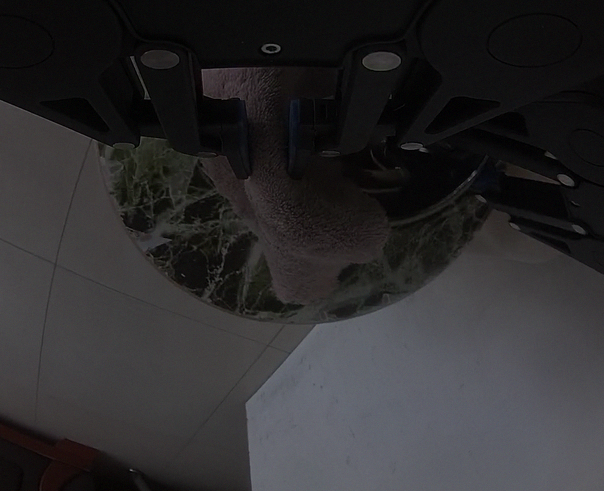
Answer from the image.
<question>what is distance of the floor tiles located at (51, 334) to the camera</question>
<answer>Approximately 927 mm.</answer>
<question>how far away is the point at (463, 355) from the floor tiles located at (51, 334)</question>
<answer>Approximately 1094 mm.</answer>
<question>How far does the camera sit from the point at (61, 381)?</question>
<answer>Approximately 1035 mm.</answer>
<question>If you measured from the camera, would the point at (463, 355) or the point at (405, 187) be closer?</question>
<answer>The point at (405, 187).</answer>
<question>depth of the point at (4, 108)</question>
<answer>Approximately 592 mm.</answer>
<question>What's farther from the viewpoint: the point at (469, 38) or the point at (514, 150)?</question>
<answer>The point at (514, 150).</answer>
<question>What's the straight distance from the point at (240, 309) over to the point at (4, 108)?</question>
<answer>Approximately 762 mm.</answer>
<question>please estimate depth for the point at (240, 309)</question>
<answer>Approximately 296 mm.</answer>
